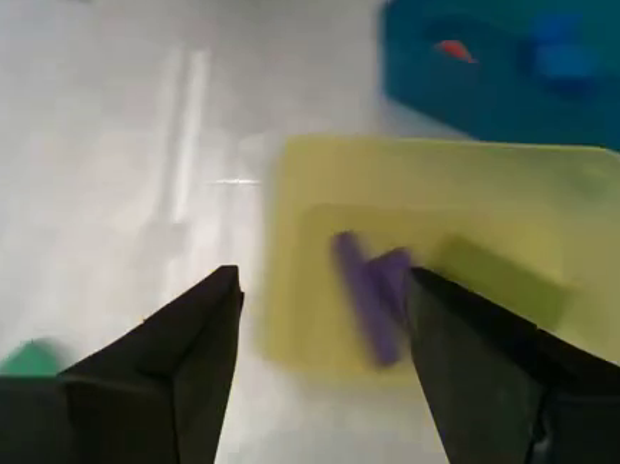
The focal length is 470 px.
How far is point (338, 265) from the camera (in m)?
0.288
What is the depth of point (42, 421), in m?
0.036
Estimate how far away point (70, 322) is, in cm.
28.6
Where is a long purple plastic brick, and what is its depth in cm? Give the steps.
Position in the image: (374, 320)
Endpoints: (339, 233), (392, 363)
Apparent size = √((392 - 339)² + (363 - 233)²) = 140 px
Actual size ≈ 8.3 cm
Depth = focal length · actual size / apparent size = 470 · 8.3 / 140 = 27.9 cm
